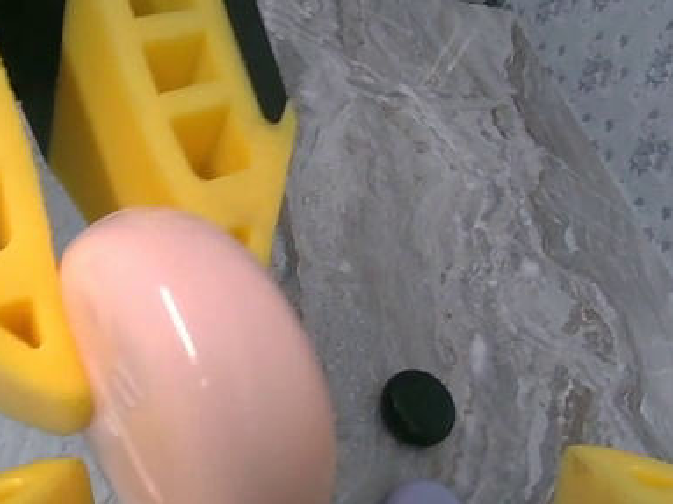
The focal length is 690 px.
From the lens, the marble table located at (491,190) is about 61.2 centimetres away.
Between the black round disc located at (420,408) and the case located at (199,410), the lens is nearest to the case.
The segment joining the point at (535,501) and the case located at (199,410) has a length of 42.9 centimetres.
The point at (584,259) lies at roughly 60.7 centimetres from the camera.
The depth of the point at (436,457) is 43.9 centimetres.
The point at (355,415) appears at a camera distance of 43.2 centimetres.
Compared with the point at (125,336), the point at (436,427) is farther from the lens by 35.7 centimetres.
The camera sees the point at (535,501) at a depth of 44.8 centimetres.
